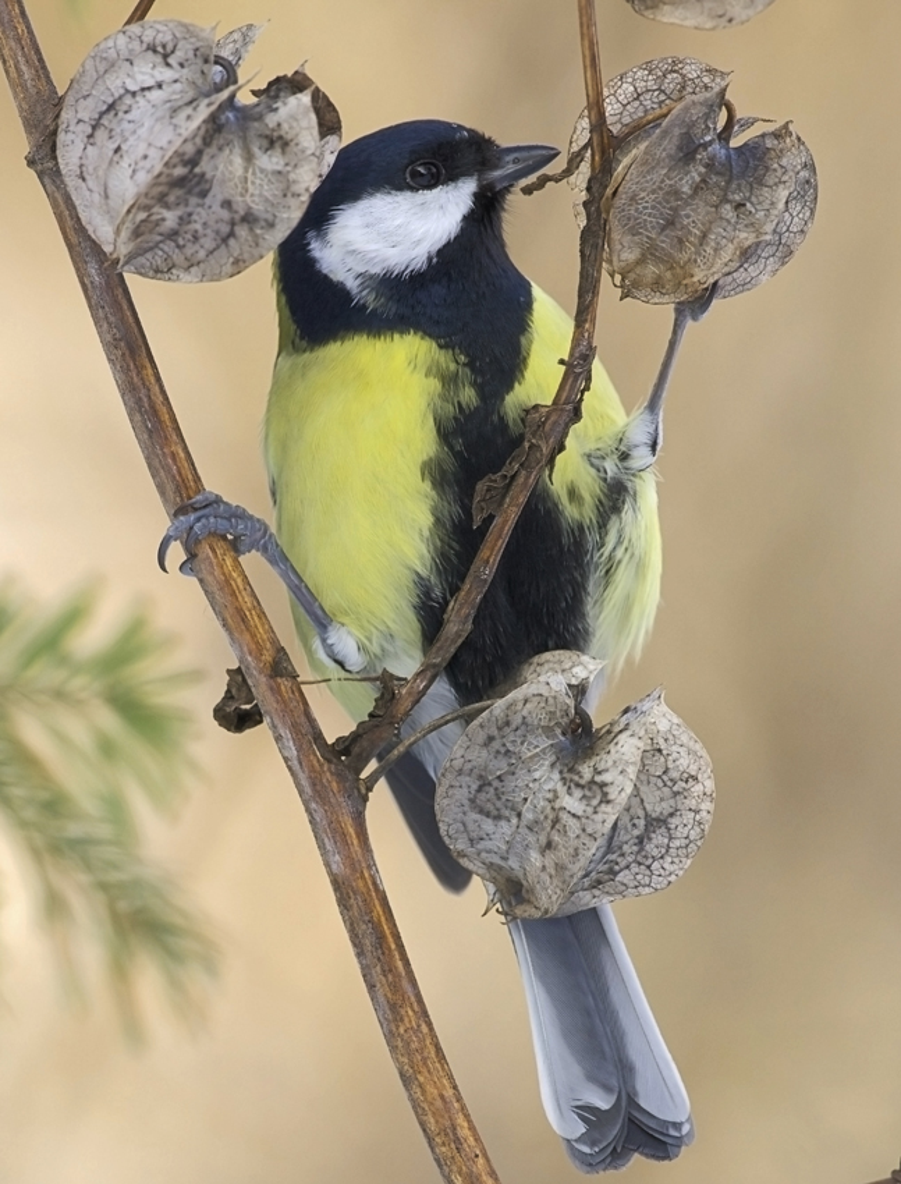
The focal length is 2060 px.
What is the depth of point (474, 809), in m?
0.28
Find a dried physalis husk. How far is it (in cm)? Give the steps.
Location: (188, 152)
Endpoints: (63, 105), (308, 194)
Span in the image = sqrt((308 - 63)^2 + (194 - 105)^2) = 261 px
Real span: about 3.2 cm
Depth = focal length * real span / span in the image = 2060 * 3.2 / 261 = 25.3 cm
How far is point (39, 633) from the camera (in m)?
0.26
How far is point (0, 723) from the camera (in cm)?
25.7
